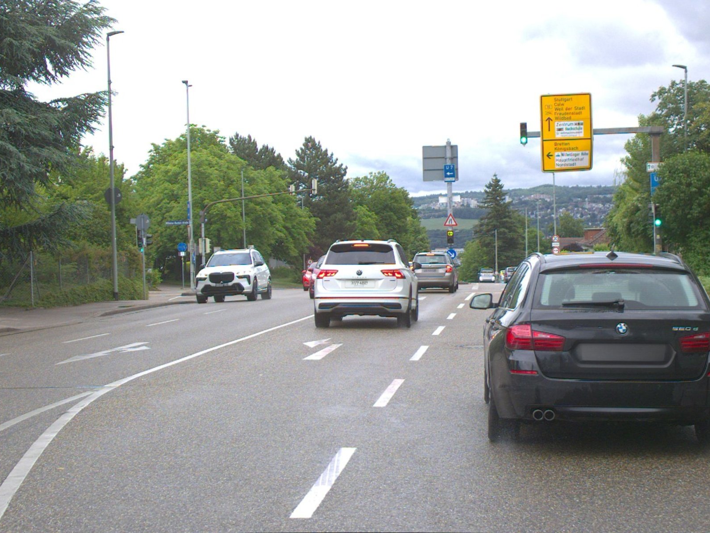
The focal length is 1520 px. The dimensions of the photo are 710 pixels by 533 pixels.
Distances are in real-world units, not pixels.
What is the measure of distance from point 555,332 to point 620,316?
448 millimetres

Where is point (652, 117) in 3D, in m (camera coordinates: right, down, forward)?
(14.27, -7.09, 72.85)

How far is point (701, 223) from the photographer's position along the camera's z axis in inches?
2276

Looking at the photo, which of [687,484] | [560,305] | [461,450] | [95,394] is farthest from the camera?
[95,394]

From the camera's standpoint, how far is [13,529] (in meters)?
8.24

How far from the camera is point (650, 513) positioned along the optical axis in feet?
28.8

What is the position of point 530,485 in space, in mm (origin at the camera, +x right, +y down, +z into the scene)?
(1132, 1401, 9804)

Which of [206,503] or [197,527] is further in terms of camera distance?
[206,503]

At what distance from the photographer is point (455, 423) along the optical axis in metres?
13.2

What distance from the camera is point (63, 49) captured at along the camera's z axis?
145 ft

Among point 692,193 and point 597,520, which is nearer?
point 597,520

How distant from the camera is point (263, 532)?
8.18 m

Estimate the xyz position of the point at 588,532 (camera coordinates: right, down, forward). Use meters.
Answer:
(1.26, 1.42, 8.20)

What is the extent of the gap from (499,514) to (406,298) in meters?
19.0

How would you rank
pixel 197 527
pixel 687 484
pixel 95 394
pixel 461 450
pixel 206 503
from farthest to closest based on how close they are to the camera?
pixel 95 394 > pixel 461 450 > pixel 687 484 > pixel 206 503 > pixel 197 527

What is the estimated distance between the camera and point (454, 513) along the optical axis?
8.75 meters

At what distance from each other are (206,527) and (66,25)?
39.8 metres

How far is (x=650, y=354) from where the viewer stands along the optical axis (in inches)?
400

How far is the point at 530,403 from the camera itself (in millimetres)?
10258

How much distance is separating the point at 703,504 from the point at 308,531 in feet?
8.23

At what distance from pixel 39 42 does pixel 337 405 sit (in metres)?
27.9

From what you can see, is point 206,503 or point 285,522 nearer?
point 285,522

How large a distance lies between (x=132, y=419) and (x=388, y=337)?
1210cm
